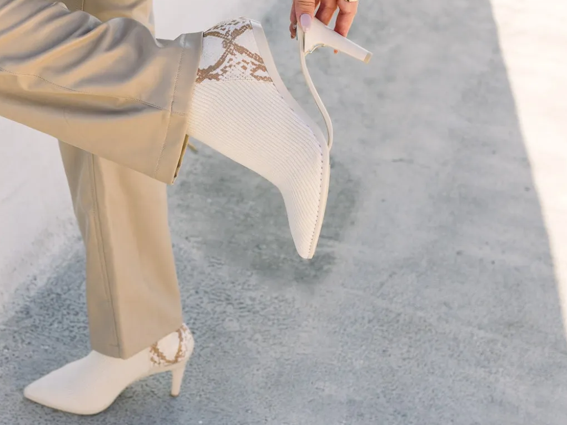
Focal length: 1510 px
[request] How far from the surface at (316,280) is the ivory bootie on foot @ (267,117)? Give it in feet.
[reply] About 2.5 ft.
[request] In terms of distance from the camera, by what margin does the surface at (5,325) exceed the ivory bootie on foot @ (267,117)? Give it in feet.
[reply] It's 1.9 ft deeper.
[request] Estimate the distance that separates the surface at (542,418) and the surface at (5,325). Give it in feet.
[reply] Close to 2.4 ft.
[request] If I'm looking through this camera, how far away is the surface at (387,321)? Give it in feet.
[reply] 7.1 ft from the camera.
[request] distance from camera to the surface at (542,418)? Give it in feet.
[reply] Roughly 6.6 ft from the viewpoint.
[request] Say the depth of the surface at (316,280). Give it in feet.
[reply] Somewhere near 7.4 ft.
